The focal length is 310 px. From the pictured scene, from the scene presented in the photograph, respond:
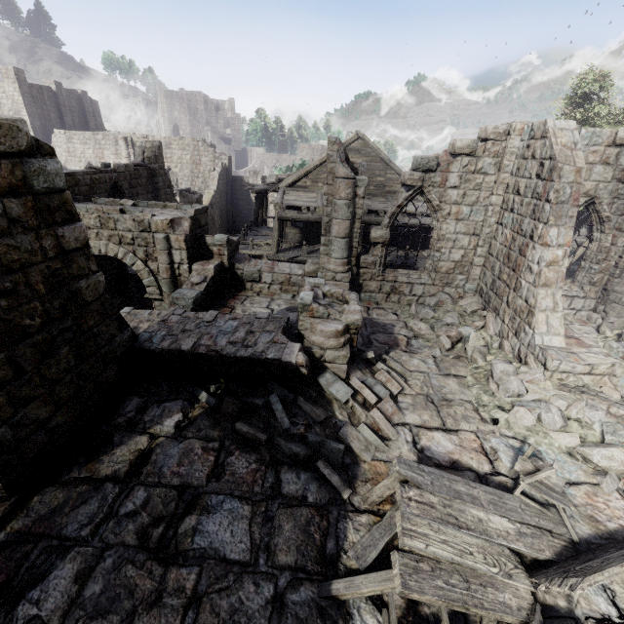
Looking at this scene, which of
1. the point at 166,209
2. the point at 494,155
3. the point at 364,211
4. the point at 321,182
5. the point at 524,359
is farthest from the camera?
the point at 321,182

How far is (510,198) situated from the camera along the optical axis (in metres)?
9.41

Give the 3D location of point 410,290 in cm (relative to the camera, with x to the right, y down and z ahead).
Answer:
(370, -82, 1168)

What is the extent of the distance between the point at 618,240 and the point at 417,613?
41.1 feet

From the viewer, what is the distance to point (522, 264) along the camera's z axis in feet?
27.7

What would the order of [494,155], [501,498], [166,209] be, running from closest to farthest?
[501,498] < [494,155] < [166,209]

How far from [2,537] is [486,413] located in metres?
8.35

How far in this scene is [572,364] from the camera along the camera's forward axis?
271 inches

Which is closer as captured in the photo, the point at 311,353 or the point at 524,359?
the point at 311,353

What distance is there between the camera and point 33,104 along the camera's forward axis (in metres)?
31.5

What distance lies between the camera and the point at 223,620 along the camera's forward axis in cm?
352

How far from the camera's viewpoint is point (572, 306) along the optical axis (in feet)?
37.3

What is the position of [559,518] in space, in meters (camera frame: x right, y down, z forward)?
(3.78, 3.15, 4.77)

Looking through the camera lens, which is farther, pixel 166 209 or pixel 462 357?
pixel 166 209

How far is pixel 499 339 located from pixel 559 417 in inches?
131

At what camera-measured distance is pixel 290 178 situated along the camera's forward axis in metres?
18.0

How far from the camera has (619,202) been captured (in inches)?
386

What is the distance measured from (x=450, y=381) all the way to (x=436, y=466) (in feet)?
9.04

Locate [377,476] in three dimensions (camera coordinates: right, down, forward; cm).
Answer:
(111, 277, 527)

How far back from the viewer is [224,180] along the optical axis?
32.1 m

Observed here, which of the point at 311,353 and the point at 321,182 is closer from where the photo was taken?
the point at 311,353

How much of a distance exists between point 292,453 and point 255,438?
0.74 metres

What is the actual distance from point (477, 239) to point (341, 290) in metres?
6.14
